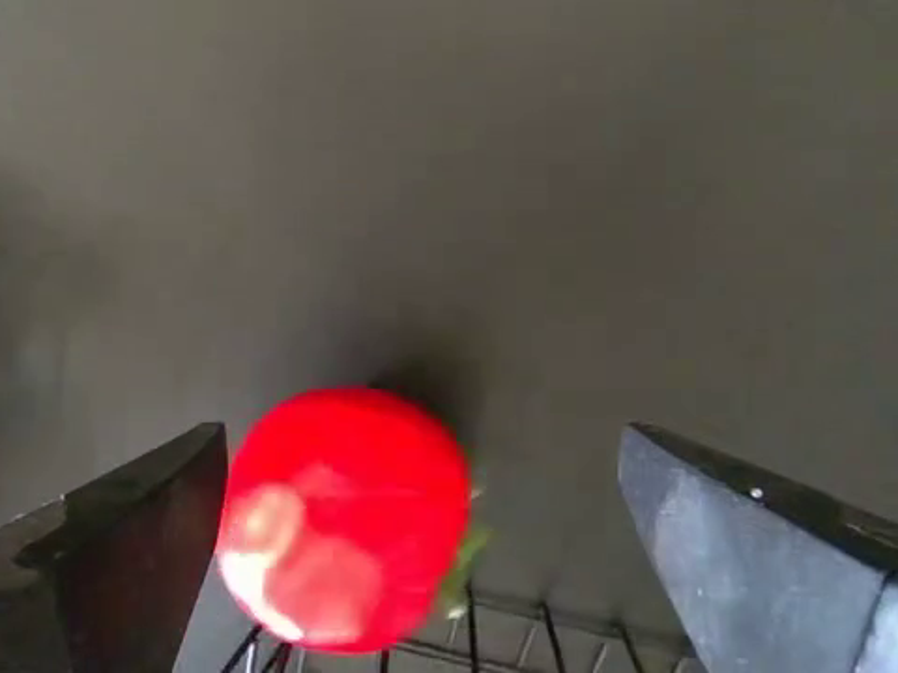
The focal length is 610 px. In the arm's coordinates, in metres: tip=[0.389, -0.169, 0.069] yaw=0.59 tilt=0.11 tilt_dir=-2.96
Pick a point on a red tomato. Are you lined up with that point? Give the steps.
Red tomato: pixel (348, 488)
Going straight down, the gripper lands at: (433, 335)
Offset right in the image ≈ -0.017 m
Offset up in the image ≈ -0.018 m
Image right, in the arm's axes = (cos(yaw), sin(yaw)) = (cos(0.59), sin(0.59)) = (0.831, 0.556)
Image up, in the arm's axes = (-sin(yaw), cos(yaw)) = (-0.556, 0.831)
Move = offset right * image right + offset up * image up = -0.017 * (0.831, 0.556) + (-0.018) * (-0.556, 0.831) = (-0.004, -0.024) m
Goal = tip + move = (0.389, -0.169) + (-0.004, -0.024) = (0.385, -0.193) m
Distance to move = sqrt((-0.004)^2 + (-0.024)^2) = 0.024 m
Lined up (within 0.02 m)? 0.024 >= 0.02, so no
